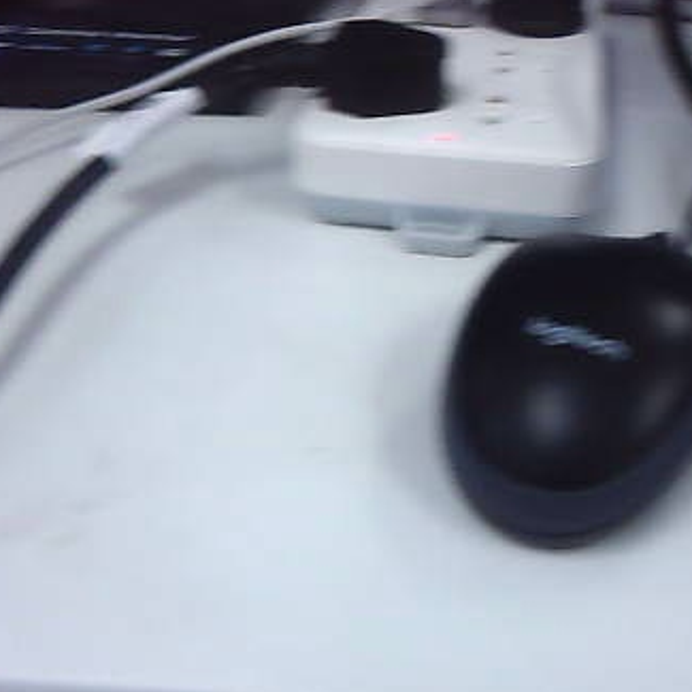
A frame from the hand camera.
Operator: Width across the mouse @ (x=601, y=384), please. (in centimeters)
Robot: 6 centimeters
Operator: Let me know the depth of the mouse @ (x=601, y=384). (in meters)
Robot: 0.20 meters
